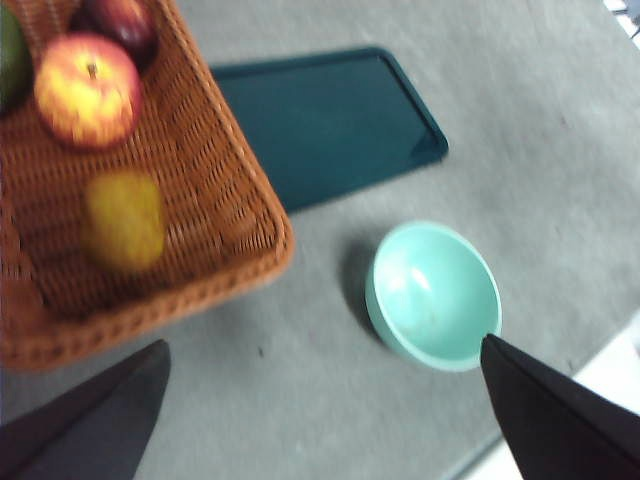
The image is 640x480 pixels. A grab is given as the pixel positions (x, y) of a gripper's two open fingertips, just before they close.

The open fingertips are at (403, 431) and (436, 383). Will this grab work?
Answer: No

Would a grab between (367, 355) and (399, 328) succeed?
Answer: Yes

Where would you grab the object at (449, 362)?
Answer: [[383, 385], [439, 315]]

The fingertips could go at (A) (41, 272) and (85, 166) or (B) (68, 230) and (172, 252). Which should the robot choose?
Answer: B

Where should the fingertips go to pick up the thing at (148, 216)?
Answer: [[63, 221], [180, 239]]

